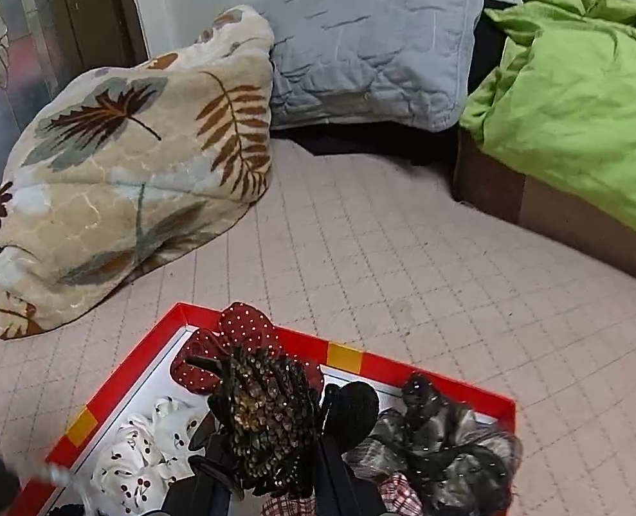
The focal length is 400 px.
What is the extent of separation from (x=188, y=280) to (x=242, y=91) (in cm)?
23.2

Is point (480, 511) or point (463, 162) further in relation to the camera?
point (463, 162)

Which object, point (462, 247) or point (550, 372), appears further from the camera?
point (462, 247)

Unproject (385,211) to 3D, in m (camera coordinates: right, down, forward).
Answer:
(0.081, -0.058, 0.468)

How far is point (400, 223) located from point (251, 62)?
0.870 feet

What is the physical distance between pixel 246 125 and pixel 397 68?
18.9 cm

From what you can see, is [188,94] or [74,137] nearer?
[74,137]

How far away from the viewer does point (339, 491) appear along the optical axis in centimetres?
8.1

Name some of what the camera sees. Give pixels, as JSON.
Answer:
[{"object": "red tray", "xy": [429, 378]}]

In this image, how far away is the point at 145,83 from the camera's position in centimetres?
37.3

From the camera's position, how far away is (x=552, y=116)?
1.139 ft

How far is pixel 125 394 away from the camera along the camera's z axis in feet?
0.81

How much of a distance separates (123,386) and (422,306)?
25.4 cm

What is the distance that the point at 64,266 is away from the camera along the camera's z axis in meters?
0.31

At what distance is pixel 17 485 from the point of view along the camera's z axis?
0.08 m

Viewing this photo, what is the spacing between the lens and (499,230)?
1.492 feet

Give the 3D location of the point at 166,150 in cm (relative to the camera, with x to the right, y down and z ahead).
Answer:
(-14.6, -11.3, 36.7)

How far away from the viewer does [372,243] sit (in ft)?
1.37
